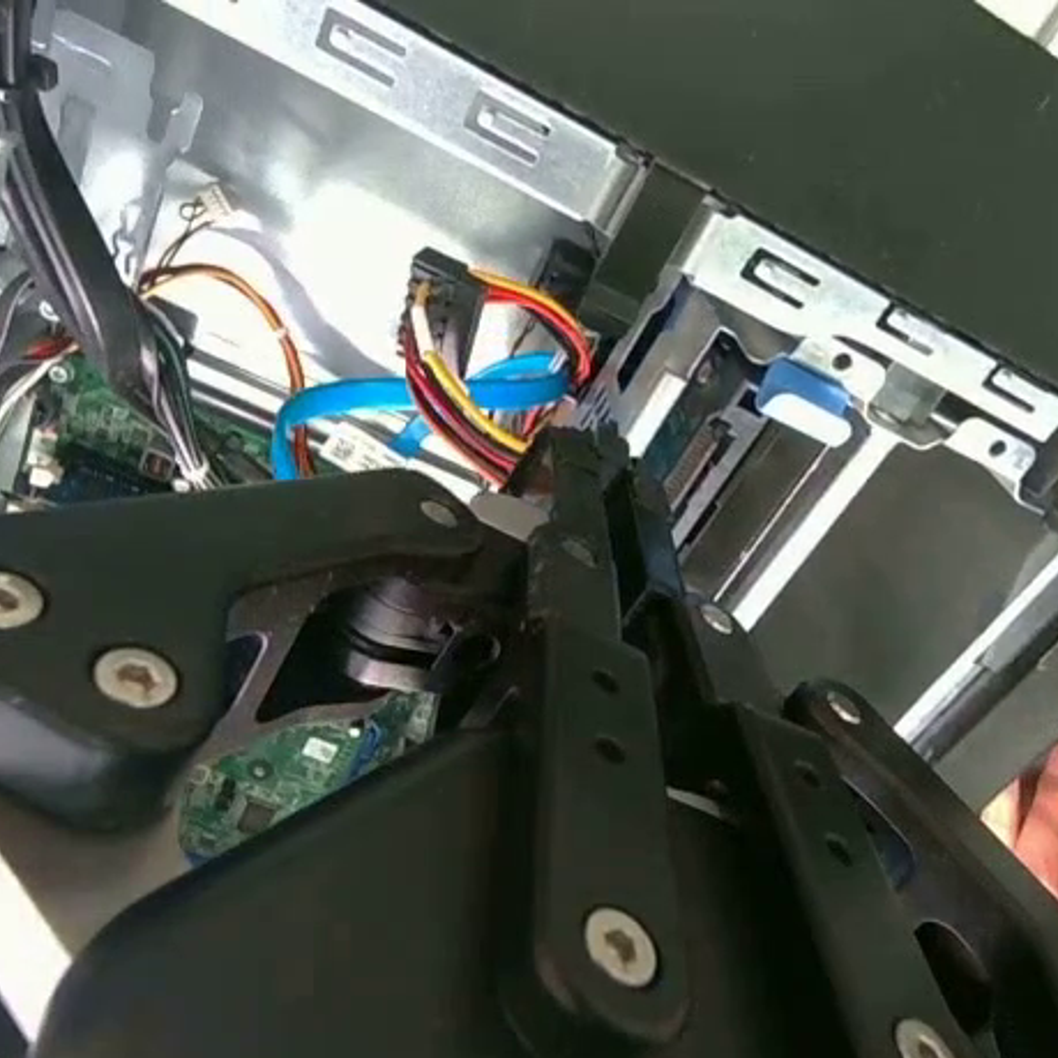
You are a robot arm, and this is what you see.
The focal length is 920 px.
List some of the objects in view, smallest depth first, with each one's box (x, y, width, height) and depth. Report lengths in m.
- silver metal bracket: [168, 0, 475, 233], 0.123 m
- blue plastic latch: [756, 357, 97, 90], 0.157 m
- black power connector: [406, 249, 80, 117], 0.176 m
- black cable bundle: [145, 304, 76, 185], 0.240 m
- green circuit board: [51, 357, 219, 118], 0.314 m
- green circuit board: [177, 694, 261, 168], 0.412 m

